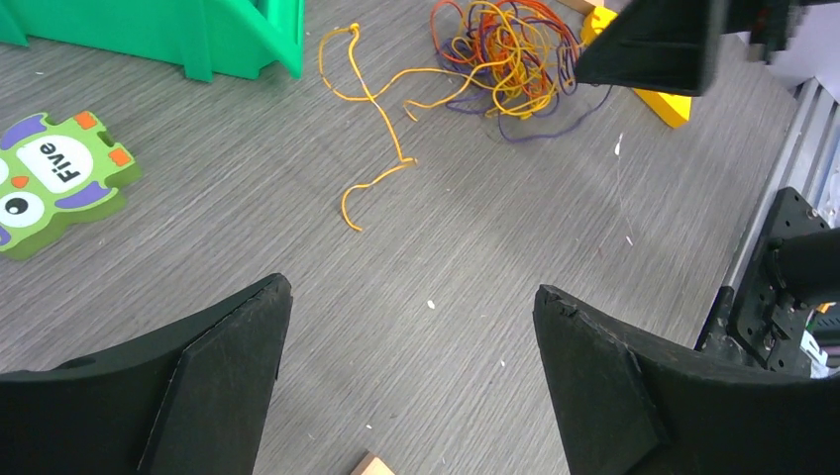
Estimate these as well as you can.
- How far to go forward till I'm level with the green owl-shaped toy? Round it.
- ~8 centimetres
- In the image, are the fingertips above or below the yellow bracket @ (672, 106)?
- below
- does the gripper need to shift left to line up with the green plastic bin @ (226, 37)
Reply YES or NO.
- YES
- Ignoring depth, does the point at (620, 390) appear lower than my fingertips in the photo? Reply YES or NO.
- YES
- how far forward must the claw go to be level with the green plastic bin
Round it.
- ~15 centimetres
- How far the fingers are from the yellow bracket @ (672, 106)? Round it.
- ~37 centimetres
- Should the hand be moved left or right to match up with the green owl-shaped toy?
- left
